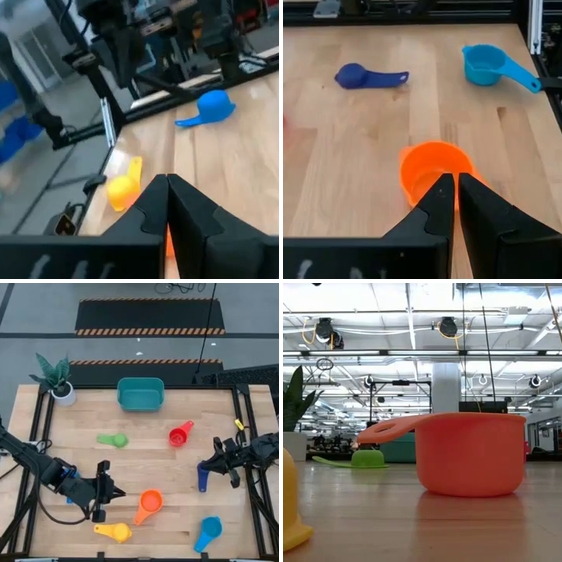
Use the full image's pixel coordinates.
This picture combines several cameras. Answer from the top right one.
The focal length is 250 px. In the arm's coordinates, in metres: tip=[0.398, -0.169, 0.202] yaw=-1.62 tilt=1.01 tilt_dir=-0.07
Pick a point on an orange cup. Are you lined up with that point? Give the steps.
Orange cup: at (432, 168)
Spot straight below the gripper: (436, 274)
Gap right in the picture ≈ -0.005 m
Gap up in the picture ≈ 0.119 m
Picture right, in the arm's axes = (cos(yaw), sin(yaw)) = (cos(-1.62), sin(-1.62)) = (-0.049, -0.999)
Picture up, in the arm's axes = (-sin(yaw), cos(yaw)) = (0.999, -0.049)
Move = gap right × picture right + gap up × picture up = -0.005 × (-0.049, -0.999) + 0.119 × (0.999, -0.049) = (0.119, -0.001) m
Goal = tip + move = (0.398, -0.169) + (0.119, -0.001) = (0.517, -0.170) m
Length of the move = √(0.119² + (-0.001)²) = 0.119 m
Lined up (within 0.02 m)? 0.119 ≥ 0.02, so no
